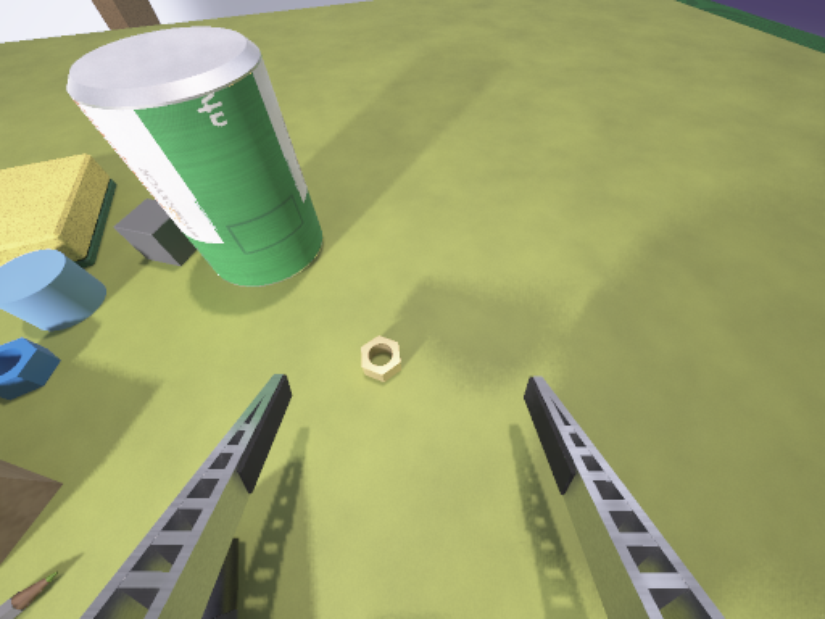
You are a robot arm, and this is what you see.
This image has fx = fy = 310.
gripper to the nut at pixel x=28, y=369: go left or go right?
Hmm, left.

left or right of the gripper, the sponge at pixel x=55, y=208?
left

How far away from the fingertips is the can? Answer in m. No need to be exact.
That's about 0.13 m.

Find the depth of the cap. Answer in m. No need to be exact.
The camera is 0.17 m from the cap.

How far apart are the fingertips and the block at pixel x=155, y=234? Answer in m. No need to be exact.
Distance is 0.18 m.

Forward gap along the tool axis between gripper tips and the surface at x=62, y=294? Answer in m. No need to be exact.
0.06 m along the approach axis.

